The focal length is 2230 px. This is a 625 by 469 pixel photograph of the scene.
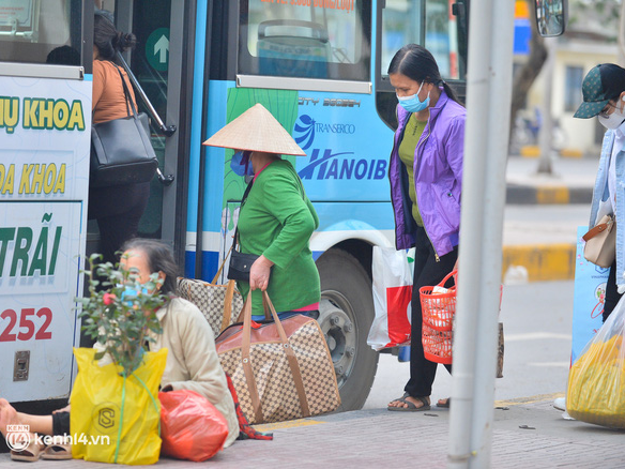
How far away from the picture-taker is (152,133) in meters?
12.2

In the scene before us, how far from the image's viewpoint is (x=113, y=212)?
11358 millimetres

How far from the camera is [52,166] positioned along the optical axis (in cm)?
1016

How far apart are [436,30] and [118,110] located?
12.4ft

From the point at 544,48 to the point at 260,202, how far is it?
25.9m

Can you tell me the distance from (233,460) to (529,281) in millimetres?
19207

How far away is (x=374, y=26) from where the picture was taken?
13203 millimetres

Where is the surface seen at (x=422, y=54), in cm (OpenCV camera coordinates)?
(57, -93, 1154)

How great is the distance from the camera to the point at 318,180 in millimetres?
12547

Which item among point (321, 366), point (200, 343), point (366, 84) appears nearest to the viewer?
point (200, 343)

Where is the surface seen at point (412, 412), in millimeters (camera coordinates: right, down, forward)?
(542, 965, 12094)

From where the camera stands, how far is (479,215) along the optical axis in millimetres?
7837

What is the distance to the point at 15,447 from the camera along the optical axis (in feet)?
30.2

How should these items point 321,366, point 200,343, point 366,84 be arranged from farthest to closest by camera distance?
1. point 366,84
2. point 321,366
3. point 200,343

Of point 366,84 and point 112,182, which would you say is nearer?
point 112,182

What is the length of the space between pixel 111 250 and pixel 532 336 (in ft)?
30.0

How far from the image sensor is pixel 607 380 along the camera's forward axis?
10798 mm

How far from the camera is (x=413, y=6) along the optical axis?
46.1 ft

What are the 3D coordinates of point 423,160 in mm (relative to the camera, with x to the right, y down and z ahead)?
(573, -385, 11547)

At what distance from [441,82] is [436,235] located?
819 mm

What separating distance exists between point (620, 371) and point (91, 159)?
274cm
